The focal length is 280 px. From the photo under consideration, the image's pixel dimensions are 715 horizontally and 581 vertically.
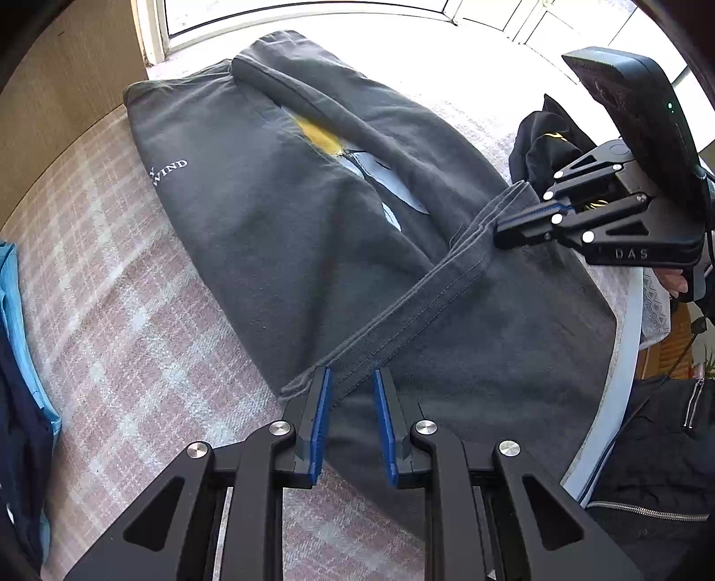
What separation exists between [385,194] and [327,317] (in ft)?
0.332

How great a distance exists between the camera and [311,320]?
0.156 m

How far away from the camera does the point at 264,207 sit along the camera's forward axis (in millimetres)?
168

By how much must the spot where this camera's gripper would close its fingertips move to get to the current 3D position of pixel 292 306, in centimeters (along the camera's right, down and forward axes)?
(-3.6, -3.2, 2.6)

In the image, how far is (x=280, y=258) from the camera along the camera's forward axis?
16.2 centimetres

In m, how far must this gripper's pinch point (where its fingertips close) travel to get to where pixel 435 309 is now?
0.065

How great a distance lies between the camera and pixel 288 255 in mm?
163

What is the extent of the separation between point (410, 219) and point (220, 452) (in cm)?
18.0

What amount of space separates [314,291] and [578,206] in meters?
0.188

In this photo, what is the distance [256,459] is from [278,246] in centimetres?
12.9

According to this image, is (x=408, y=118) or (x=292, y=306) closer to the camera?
(x=292, y=306)

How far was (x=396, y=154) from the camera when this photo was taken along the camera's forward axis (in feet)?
0.629

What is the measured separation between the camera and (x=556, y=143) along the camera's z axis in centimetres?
16.3

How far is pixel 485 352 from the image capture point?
0.537 feet

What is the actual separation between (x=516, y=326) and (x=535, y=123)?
0.670 feet

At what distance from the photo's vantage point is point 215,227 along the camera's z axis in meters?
0.162

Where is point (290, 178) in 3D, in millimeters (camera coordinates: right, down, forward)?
(-45, -86, 175)

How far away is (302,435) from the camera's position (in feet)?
0.246

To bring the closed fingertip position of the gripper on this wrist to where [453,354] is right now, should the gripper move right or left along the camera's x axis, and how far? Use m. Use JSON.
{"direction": "right", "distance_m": 0.060}

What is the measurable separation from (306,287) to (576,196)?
0.191 m

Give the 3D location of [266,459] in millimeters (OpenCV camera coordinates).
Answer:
(-24, 41, 61)

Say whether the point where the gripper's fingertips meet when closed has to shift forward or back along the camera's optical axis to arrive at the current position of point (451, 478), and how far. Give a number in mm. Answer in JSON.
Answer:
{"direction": "back", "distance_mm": 75}

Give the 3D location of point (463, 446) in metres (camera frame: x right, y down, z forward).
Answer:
(0.031, 0.042, 0.068)
